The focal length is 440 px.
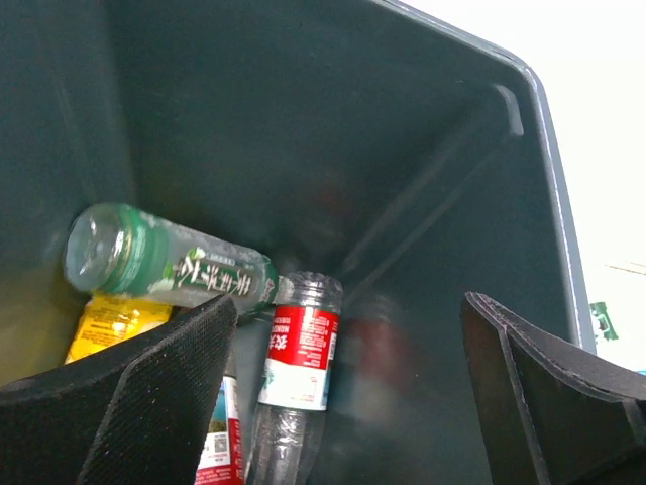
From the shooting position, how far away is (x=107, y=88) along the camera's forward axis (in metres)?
0.288

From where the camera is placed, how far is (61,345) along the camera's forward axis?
1.131 feet

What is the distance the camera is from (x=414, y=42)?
236 mm

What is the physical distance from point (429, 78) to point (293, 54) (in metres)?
0.080

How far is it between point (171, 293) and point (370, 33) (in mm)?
224

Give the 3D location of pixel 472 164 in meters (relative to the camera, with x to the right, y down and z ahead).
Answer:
(0.095, -0.050, 0.270)

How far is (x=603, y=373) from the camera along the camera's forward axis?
7.5 centimetres

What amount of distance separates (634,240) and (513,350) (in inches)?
29.76

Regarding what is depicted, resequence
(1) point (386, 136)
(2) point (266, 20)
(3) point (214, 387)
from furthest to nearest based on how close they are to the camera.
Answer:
(1) point (386, 136)
(2) point (266, 20)
(3) point (214, 387)

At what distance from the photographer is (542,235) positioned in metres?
0.198

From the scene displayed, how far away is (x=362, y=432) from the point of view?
12.39 inches

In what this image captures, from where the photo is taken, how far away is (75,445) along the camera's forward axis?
2.85 inches

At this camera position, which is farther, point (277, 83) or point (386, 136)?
point (386, 136)

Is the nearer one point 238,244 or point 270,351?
point 270,351

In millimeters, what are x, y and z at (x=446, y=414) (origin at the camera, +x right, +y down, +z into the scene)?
(68, 95, 234)

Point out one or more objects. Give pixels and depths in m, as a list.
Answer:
- red-label bottle [301, 354]: 0.368 m
- green-label bottle [169, 263]: 0.327 m

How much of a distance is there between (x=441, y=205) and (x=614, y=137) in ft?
1.139

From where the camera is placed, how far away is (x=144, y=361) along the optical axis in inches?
3.71
